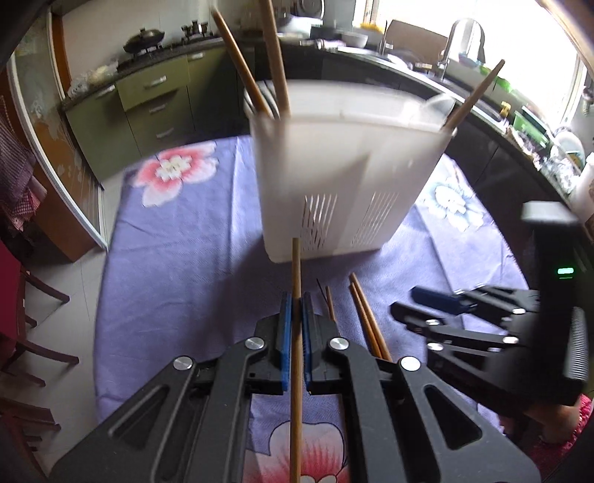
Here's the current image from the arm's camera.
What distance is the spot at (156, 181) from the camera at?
303mm or so.
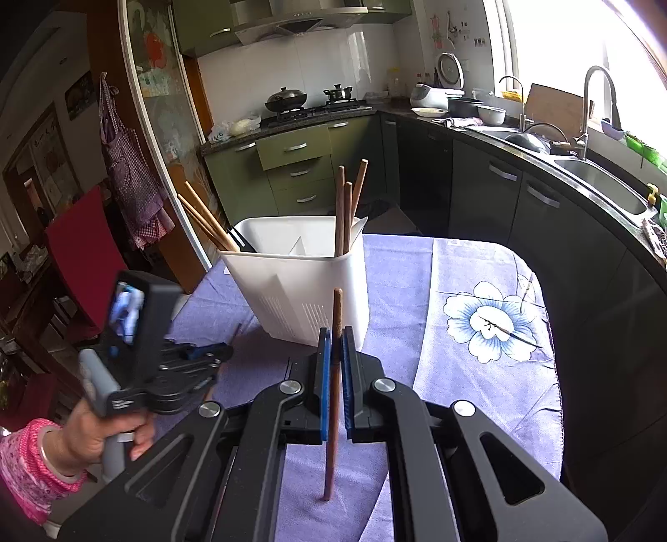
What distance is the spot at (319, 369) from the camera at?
92mm or so.
